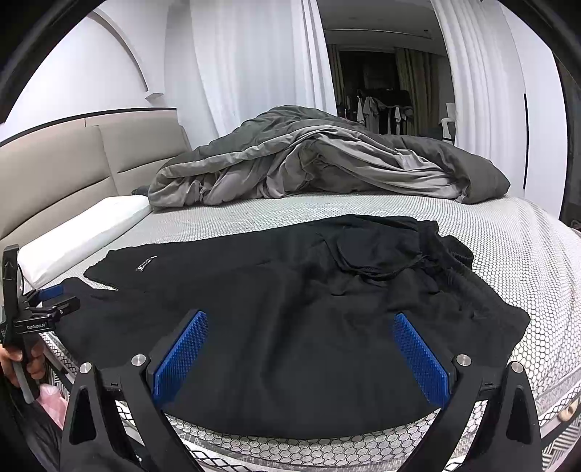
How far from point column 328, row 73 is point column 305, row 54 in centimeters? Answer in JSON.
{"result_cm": 28.8}
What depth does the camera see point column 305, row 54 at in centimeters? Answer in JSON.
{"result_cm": 149.6}
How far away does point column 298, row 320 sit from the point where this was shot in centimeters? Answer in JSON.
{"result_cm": 25.0}
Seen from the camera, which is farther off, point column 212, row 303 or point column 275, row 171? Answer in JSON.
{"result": "point column 275, row 171"}
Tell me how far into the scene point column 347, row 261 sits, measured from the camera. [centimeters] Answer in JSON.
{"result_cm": 35.4}
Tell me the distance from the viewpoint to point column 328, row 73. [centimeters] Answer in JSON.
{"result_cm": 159.2}
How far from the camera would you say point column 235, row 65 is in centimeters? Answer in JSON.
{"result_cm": 167.3}
